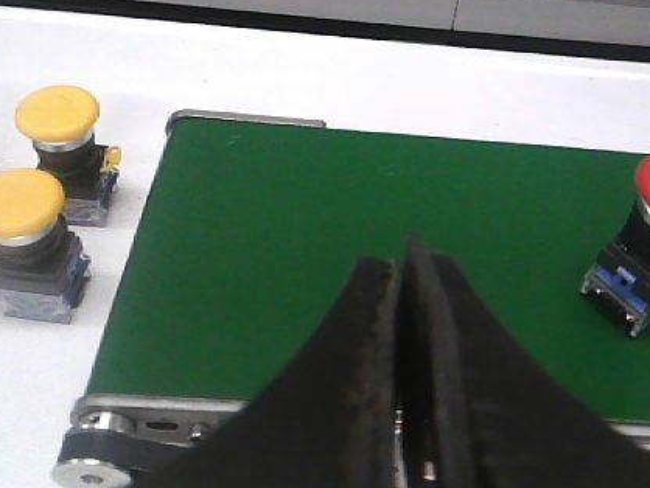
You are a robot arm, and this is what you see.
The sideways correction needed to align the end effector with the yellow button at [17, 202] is 6.3in to the left.
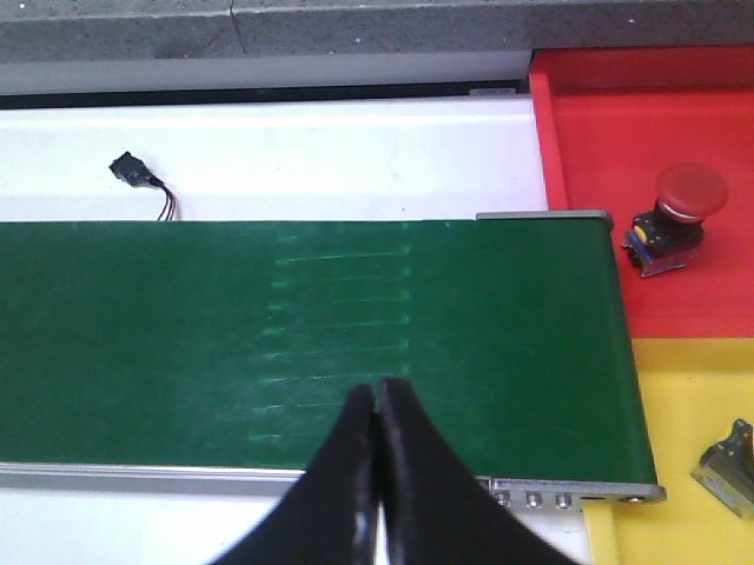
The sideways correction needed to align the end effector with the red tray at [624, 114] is 7.7in to the right.
